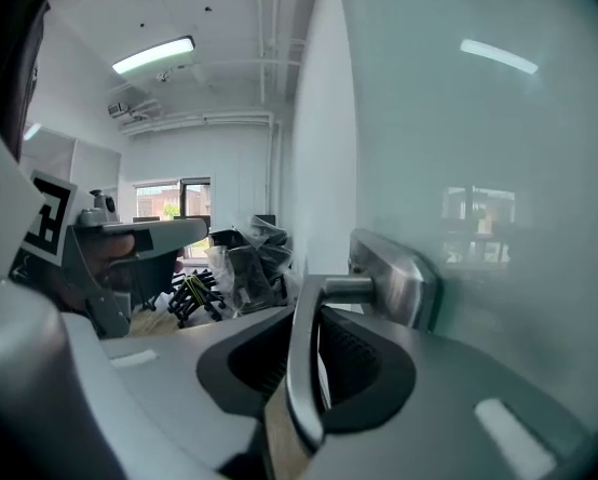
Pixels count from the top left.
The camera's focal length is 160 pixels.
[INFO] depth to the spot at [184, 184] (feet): 10
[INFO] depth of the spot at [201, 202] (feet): 10
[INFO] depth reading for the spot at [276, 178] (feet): 10
